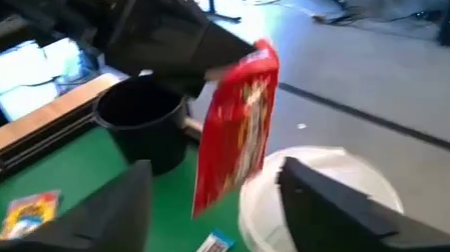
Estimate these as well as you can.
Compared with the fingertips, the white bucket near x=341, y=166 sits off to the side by 16 centimeters to the right.
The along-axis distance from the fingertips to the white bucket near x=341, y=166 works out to 22 centimeters.
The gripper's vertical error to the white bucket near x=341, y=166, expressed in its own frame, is 12 centimeters down.
